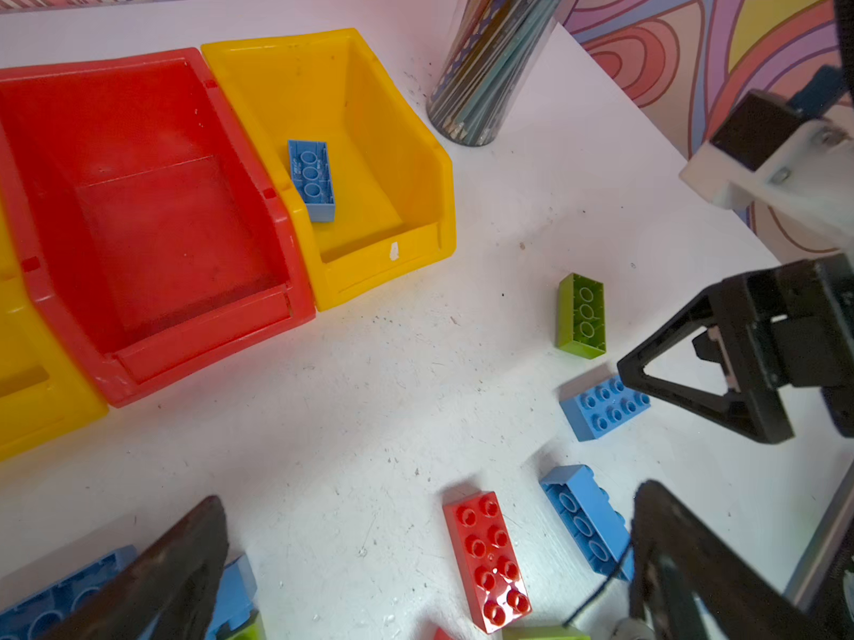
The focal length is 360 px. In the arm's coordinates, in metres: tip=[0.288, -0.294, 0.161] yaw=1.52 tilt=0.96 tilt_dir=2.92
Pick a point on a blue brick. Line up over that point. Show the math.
Blue brick: pixel (605, 405)
Spot straight below the gripper: (339, 514)
Error right in the image ≈ 0.198 m
Error up in the image ≈ 0.069 m
Image right, in the arm's axes = (cos(yaw), sin(yaw)) = (cos(1.52), sin(1.52)) = (0.051, 0.999)
Image up, in the arm's axes = (-sin(yaw), cos(yaw)) = (-0.999, 0.051)
Move = error right × image right + error up × image up = 0.198 × (0.051, 0.999) + 0.069 × (-0.999, 0.051) = (-0.059, 0.201) m
New position = tip + move = (0.288, -0.294) + (-0.059, 0.201) = (0.229, -0.093) m
Distance to move = √((-0.059)² + 0.201²) = 0.209 m
Lined up to begin with (within 0.02 m)? 0.209 ≥ 0.02, so no
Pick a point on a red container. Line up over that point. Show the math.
Red container: pixel (153, 232)
Spot straight below the gripper: (339, 514)
Error right in the image ≈ -0.149 m
Error up in the image ≈ 0.173 m
Image right, in the arm's axes = (cos(yaw), sin(yaw)) = (cos(1.52), sin(1.52)) = (0.051, 0.999)
Image up, in the arm's axes = (-sin(yaw), cos(yaw)) = (-0.999, 0.051)
Move = error right × image right + error up × image up = -0.149 × (0.051, 0.999) + 0.173 × (-0.999, 0.051) = (-0.180, -0.140) m
New position = tip + move = (0.288, -0.294) + (-0.180, -0.140) = (0.108, -0.434) m
Distance to move = √((-0.180)² + (-0.140)²) = 0.228 m
Lined up to begin with (within 0.02 m)? 0.228 ≥ 0.02, so no
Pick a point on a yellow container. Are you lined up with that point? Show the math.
Yellow container: pixel (306, 87)
Spot straight below the gripper: (339, 514)
Error right in the image ≈ -0.054 m
Error up in the image ≈ 0.292 m
Image right, in the arm's axes = (cos(yaw), sin(yaw)) = (cos(1.52), sin(1.52)) = (0.051, 0.999)
Image up, in the arm's axes = (-sin(yaw), cos(yaw)) = (-0.999, 0.051)
Move = error right × image right + error up × image up = -0.054 × (0.051, 0.999) + 0.292 × (-0.999, 0.051) = (-0.294, -0.039) m
New position = tip + move = (0.288, -0.294) + (-0.294, -0.039) = (-0.006, -0.333) m
Distance to move = √((-0.294)² + (-0.039)²) = 0.297 m
Lined up (within 0.02 m)? 0.297 ≥ 0.02, so no
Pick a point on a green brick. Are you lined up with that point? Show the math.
Green brick: pixel (580, 292)
Spot straight below the gripper: (339, 514)
Error right in the image ≈ 0.194 m
Error up in the image ≈ 0.160 m
Image right, in the arm's axes = (cos(yaw), sin(yaw)) = (cos(1.52), sin(1.52)) = (0.051, 0.999)
Image up, in the arm's axes = (-sin(yaw), cos(yaw)) = (-0.999, 0.051)
Move = error right × image right + error up × image up = 0.194 × (0.051, 0.999) + 0.160 × (-0.999, 0.051) = (-0.150, 0.202) m
New position = tip + move = (0.288, -0.294) + (-0.150, 0.202) = (0.138, -0.092) m
Distance to move = √((-0.150)² + 0.202²) = 0.252 m
Lined up (within 0.02 m)? 0.252 ≥ 0.02, so no
